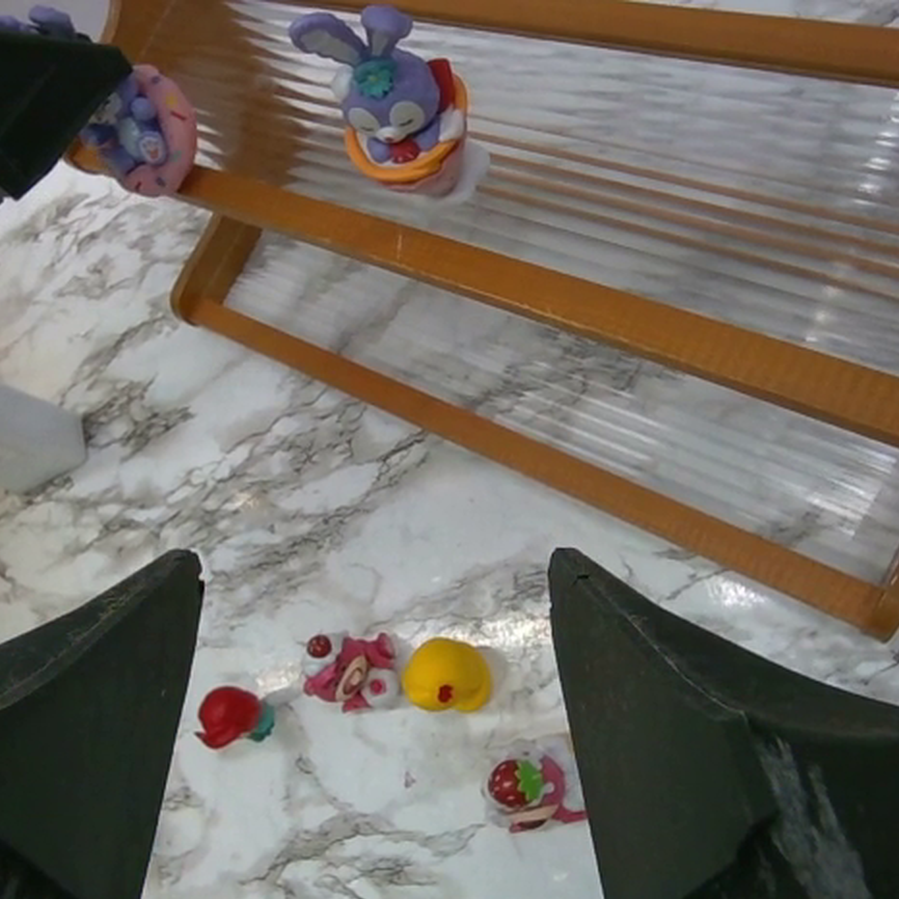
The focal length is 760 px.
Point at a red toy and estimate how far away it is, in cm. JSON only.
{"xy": [232, 712], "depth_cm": 43.7}
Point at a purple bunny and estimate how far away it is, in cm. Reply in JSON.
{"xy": [394, 95], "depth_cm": 27.2}
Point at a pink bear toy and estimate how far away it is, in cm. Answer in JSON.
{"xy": [348, 670], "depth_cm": 41.3}
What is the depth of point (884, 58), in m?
0.276
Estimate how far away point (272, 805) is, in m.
0.459
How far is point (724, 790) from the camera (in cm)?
6.7
